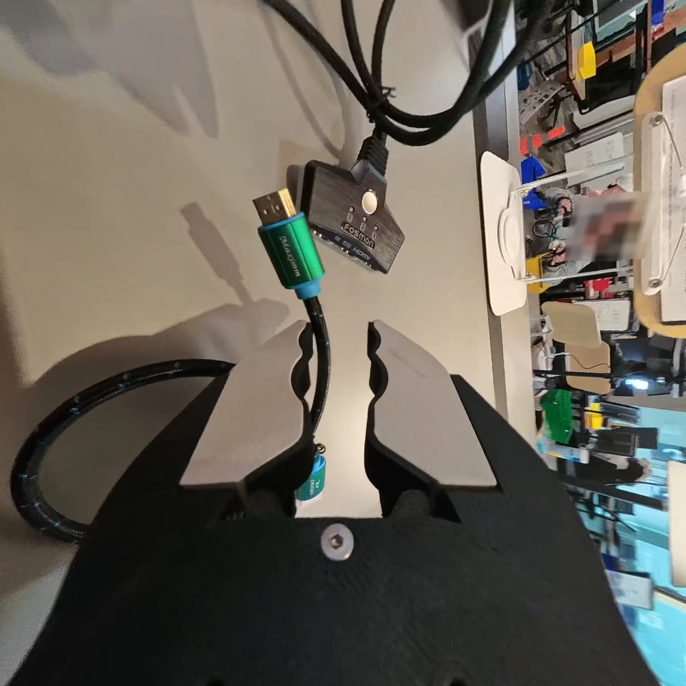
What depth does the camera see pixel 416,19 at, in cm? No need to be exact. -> Roughly 28cm.
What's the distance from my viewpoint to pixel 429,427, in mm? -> Roughly 76mm.
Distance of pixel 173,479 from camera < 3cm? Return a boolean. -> False
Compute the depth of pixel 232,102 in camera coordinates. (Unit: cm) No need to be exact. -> Roughly 16cm.
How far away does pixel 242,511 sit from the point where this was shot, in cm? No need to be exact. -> Roughly 7cm.
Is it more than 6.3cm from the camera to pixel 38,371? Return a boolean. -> True
